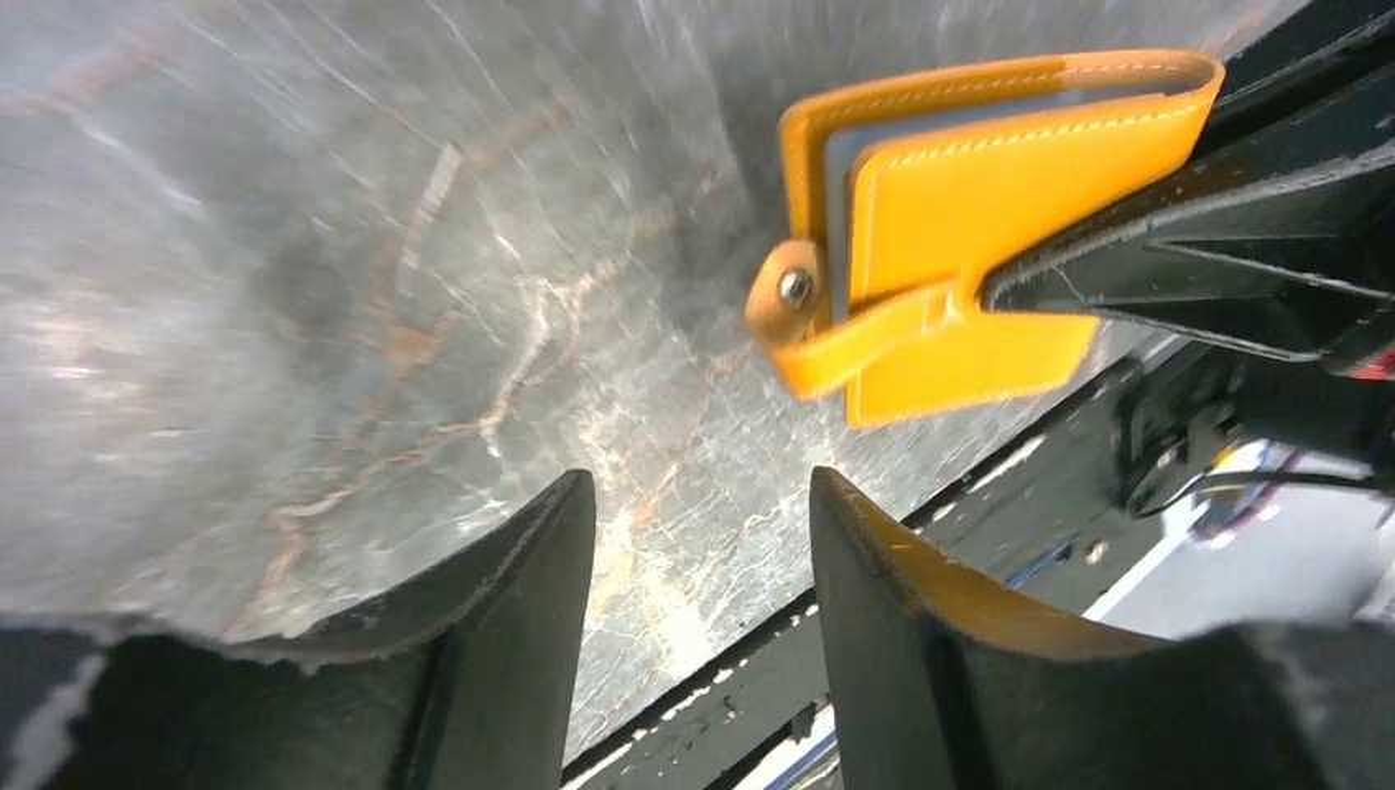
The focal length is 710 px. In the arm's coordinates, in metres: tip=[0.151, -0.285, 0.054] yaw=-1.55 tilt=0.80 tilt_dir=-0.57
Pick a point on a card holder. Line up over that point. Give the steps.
Card holder: pixel (951, 160)
Going straight down, the gripper lands at: (602, 425)
Offset right in the image ≈ 0.042 m
Offset up in the image ≈ 0.065 m
Image right, in the arm's axes = (cos(yaw), sin(yaw)) = (cos(-1.55), sin(-1.55)) = (0.021, -1.000)
Image up, in the arm's axes = (-sin(yaw), cos(yaw)) = (1.000, 0.021)
Move = offset right × image right + offset up × image up = 0.042 × (0.021, -1.000) + 0.065 × (1.000, 0.021) = (0.066, -0.041) m
Goal = tip + move = (0.151, -0.285) + (0.066, -0.041) = (0.217, -0.326) m
Length of the move = √(0.066² + (-0.041)²) = 0.078 m
Already lined up (within 0.02 m)? 0.078 ≥ 0.02, so no
